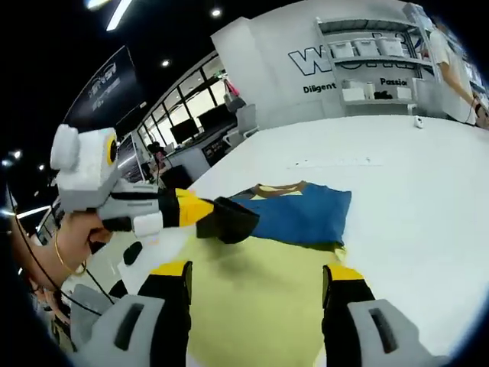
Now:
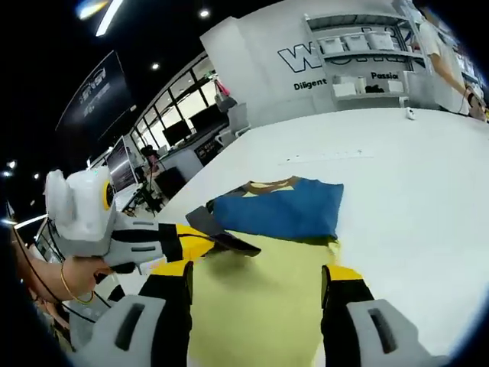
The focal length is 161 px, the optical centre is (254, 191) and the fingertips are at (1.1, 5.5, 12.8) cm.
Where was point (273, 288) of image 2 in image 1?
[278, 291]
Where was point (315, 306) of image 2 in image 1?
[317, 310]
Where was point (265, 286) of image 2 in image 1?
[269, 288]
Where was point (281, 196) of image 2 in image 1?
[289, 201]
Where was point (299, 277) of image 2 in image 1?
[304, 282]
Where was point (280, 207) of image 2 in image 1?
[288, 211]
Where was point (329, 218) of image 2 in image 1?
[336, 224]
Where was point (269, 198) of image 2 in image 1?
[277, 202]
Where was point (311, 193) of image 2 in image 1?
[319, 198]
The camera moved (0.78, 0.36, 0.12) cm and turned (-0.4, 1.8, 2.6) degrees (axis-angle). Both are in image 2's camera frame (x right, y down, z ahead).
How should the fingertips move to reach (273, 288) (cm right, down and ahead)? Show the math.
In image 1: (278, 291)
Lens distortion: too large to triangulate
Depth ~ 20.0 cm
Right of the camera ~ 2.8 cm
Down from the camera ~ 13.9 cm
From the fingertips = (right, down, depth) - fingertips = (2.8, 13.9, 20.0) - (1.1, 5.5, 12.8) = (1.7, 8.4, 7.2) cm
If I closed now, would that point be between the fingertips? no
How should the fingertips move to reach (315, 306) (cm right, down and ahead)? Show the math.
In image 1: (317, 310)
Lens distortion: too large to triangulate
Depth ~ 15.4 cm
Right of the camera ~ 7.6 cm
Down from the camera ~ 14.5 cm
From the fingertips = (right, down, depth) - fingertips = (7.6, 14.5, 15.4) - (1.1, 5.5, 12.8) = (6.5, 9.0, 2.6) cm
If I closed now, would that point be between the fingertips? no
